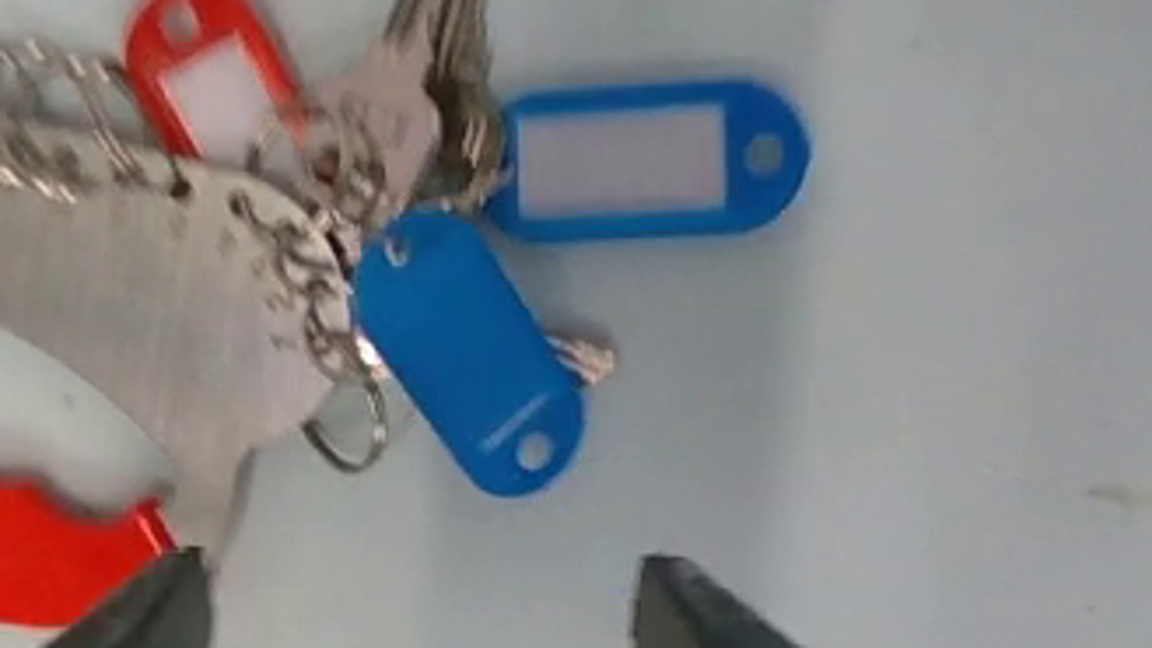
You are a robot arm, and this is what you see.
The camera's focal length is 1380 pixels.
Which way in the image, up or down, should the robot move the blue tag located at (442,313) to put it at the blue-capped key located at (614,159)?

up

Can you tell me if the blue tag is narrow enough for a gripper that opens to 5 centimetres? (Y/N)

Y

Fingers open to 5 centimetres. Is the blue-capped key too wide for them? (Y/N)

N

